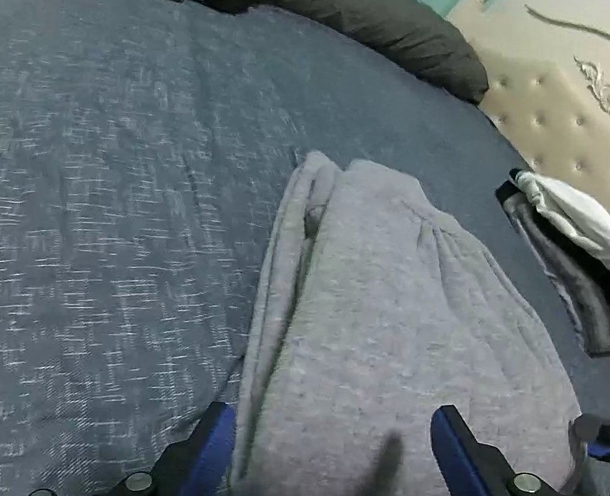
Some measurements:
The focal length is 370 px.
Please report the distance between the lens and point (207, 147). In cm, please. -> 27.7 cm
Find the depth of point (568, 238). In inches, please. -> 20.4 in
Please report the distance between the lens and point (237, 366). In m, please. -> 0.179 m
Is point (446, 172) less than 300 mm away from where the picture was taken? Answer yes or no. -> no
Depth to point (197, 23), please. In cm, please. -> 46.3 cm
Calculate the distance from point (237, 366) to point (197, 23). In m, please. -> 0.513 m
